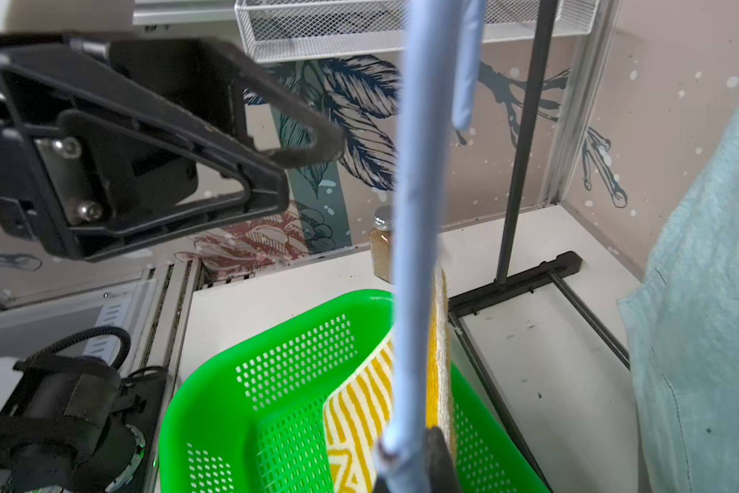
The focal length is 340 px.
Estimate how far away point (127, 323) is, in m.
0.524
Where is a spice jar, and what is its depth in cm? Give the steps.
Position in the image: (379, 235)
Edge pixels: (379, 278), (381, 205)
Apparent size = sqrt((381 - 379)^2 + (278 - 205)^2) = 73 px
Actual size: about 11.6 cm
Distance from the camera = focal length * actual size / apparent size = 340 * 11.6 / 73 = 54.0 cm
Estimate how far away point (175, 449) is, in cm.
30.8
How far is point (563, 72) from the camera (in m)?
0.626
